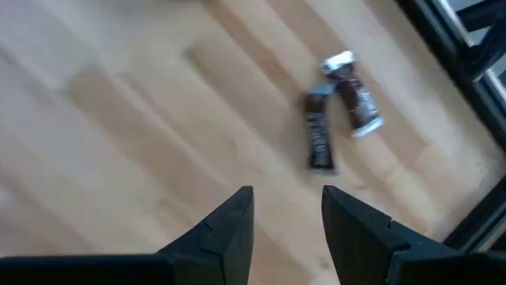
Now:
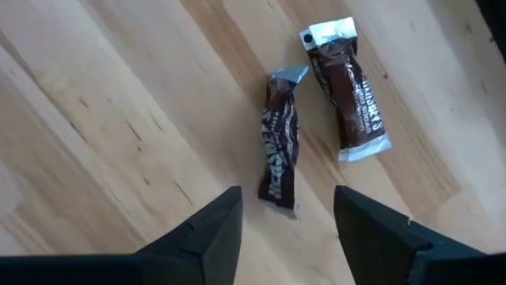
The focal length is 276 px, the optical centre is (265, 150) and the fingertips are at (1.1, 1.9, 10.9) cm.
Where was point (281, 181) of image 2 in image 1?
[326, 153]
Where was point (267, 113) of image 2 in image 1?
[310, 115]
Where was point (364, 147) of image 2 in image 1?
[366, 126]
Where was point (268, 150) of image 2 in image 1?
[312, 137]
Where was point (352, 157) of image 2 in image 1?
[360, 134]
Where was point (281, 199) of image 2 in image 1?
[328, 164]
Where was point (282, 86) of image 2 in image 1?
[317, 98]
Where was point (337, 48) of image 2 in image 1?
[344, 71]
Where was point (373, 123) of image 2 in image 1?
[370, 111]
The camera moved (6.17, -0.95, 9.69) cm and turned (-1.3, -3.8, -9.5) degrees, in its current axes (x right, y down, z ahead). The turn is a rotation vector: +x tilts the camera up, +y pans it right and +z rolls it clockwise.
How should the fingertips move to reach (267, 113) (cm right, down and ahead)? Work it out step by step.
Same point in image 1: (310, 115)
Lens distortion: small
With the camera's turn undone = (310, 115) rotated by (1.3, 3.8, 9.5) degrees = (335, 118)
Shift in x = 335 - 267 = 68 px
Pixels from centre = 335 - 265 = 70 px
Depth = (focal length * move right - pixels from centre * move ahead) / shift = (276 * 6.17 - 70 * 9.69) / 68 = (1702.92 - 678.3) / 68 = 1024.62 / 68 = 15.1 cm
Right of the camera = (x - centre x) * depth / focal length = (267 - 265) * 15.1 / 276 = 0.1 cm
Down from the camera = (y - centre y) * depth / focal length = (113 - 150) * 15.1 / 276 = -2.0 cm
Offset = (right, down, depth) - fingertips = (0.1, -2.0, 15.1) - (1.1, 1.9, 10.9) = (-1.0, -3.9, 4.2) cm
Is that point where the fingertips would close? no
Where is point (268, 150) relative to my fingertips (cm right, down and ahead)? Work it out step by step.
Same point in image 1: (312, 137)
Lens distortion: small
With the camera's turn undone = (312, 137) rotated by (1.3, 3.8, 9.5) degrees = (333, 140)
Shift in x = 333 - 268 = 65 px
Pixels from centre = 333 - 265 = 68 px
Depth = (focal length * move right - pixels from centre * move ahead) / shift = (276 * 6.17 - 68 * 9.69) / 65 = (1702.92 - 658.92) / 65 = 1044 / 65 = 16.1 cm
Right of the camera = (x - centre x) * depth / focal length = (268 - 265) * 16.1 / 276 = 0.2 cm
Down from the camera = (y - centre y) * depth / focal length = (150 - 150) * 16.1 / 276 = 0.0 cm
Offset = (right, down, depth) - fingertips = (0.2, 0.0, 16.1) - (1.1, 1.9, 10.9) = (-0.9, -1.9, 5.2) cm
Is that point where the fingertips would close? no
